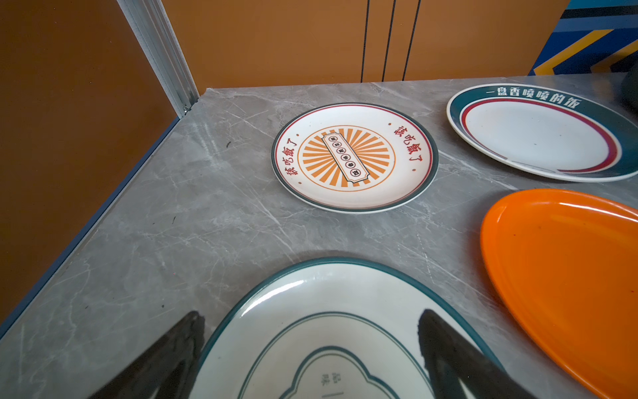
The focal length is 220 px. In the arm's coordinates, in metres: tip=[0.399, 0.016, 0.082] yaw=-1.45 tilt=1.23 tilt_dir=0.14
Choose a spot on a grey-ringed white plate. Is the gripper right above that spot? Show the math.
Grey-ringed white plate: pixel (310, 293)
Going straight down, the gripper lands at: (315, 358)
Offset right in the picture ≈ -0.002 m
Offset up in the picture ≈ 0.035 m
Picture right, in the arm's axes = (cos(yaw), sin(yaw)) = (cos(-1.45), sin(-1.45)) = (0.121, -0.993)
Picture up, in the arm's axes = (-sin(yaw), cos(yaw)) = (0.993, 0.121)
Move = offset right × picture right + offset up × picture up = -0.002 × (0.121, -0.993) + 0.035 × (0.993, 0.121) = (0.035, 0.006) m
New position = tip + move = (0.399, 0.016) + (0.035, 0.006) = (0.434, 0.022) m
Distance to move = √(0.035² + 0.006²) = 0.036 m
Lined up (within 0.02 m)? 0.036 ≥ 0.02, so no
